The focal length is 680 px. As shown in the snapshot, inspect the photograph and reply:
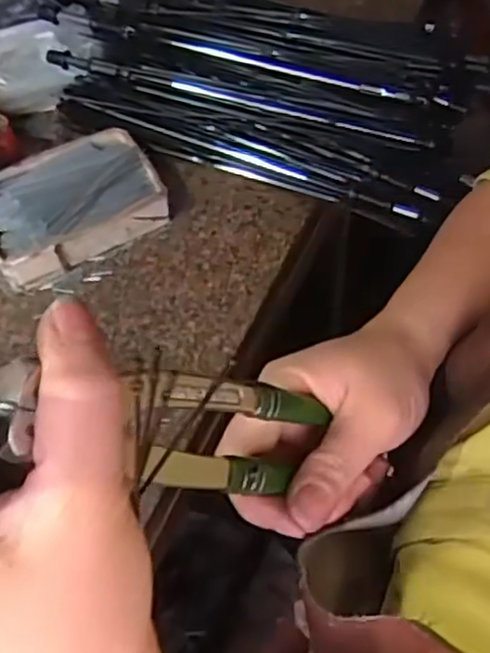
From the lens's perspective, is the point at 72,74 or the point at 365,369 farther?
the point at 72,74

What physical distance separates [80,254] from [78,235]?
0.072 feet

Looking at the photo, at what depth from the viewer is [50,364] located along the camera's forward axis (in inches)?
6.98

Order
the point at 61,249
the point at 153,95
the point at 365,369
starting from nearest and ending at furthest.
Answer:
the point at 365,369
the point at 61,249
the point at 153,95

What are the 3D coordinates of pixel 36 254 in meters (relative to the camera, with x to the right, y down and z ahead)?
(-0.143, -0.051, 0.483)

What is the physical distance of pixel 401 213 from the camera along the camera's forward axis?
0.519m

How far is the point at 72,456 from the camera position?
6.85 inches

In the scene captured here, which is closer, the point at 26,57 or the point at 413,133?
the point at 413,133

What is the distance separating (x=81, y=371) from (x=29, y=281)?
347 mm

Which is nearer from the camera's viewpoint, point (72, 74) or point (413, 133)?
point (413, 133)

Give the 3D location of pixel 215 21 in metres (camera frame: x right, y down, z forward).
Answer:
(-0.026, -0.256, 0.551)

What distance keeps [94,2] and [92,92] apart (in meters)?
0.090

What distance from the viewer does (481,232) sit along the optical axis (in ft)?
1.191

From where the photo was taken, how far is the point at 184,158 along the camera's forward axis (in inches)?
21.99

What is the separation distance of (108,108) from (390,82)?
0.234m

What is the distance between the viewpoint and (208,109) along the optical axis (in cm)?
55.3

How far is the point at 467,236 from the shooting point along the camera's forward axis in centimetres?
36.3

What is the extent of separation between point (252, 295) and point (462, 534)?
26.8 centimetres

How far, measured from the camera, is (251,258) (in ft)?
1.698

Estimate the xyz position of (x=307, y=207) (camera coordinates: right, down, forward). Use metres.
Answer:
(0.050, -0.096, 0.537)

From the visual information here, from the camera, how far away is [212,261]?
51.4 cm

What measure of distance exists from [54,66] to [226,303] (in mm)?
263

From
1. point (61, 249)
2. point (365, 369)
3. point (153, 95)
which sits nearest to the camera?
point (365, 369)
